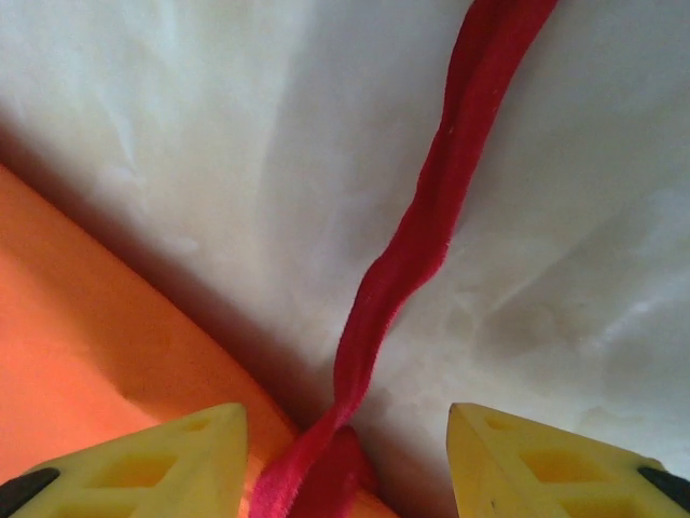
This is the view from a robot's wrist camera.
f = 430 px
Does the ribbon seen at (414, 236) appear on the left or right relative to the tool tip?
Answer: For the ribbon seen at (414, 236), it's right.
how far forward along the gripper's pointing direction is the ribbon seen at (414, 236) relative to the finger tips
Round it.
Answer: The ribbon seen at (414, 236): 1 cm.
